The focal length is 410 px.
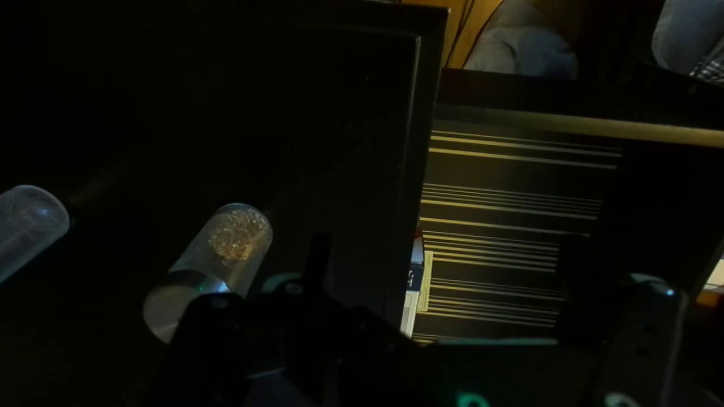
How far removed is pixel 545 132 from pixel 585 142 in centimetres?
4.3

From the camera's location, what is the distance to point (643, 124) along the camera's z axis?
0.349 m

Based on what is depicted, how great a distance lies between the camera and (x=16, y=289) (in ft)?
1.071

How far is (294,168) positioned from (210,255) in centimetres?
7.5

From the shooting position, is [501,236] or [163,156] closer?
[163,156]

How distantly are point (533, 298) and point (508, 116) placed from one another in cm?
29.9

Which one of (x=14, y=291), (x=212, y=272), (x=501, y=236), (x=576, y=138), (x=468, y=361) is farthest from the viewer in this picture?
(x=501, y=236)

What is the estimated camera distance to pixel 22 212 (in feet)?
0.888

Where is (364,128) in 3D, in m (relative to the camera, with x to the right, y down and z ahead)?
(-0.001, -0.047, 0.255)

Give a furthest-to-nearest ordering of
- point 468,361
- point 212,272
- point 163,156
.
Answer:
1. point 163,156
2. point 212,272
3. point 468,361

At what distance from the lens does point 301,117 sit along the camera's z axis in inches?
10.03

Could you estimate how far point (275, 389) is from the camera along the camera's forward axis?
0.362 meters

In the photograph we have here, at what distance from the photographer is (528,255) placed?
20.40 inches

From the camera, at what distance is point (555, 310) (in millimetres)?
556

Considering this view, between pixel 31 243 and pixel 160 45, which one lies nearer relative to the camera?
pixel 160 45

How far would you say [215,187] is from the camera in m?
0.280

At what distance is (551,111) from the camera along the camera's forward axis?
36.1 cm

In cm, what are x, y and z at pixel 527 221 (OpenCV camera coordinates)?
(19.4, 2.0, 49.7)

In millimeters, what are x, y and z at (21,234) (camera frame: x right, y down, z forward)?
(-221, 19, 267)

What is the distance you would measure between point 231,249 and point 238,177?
0.051 m

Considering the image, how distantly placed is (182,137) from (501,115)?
248 mm

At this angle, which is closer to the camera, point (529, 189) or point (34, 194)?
point (34, 194)
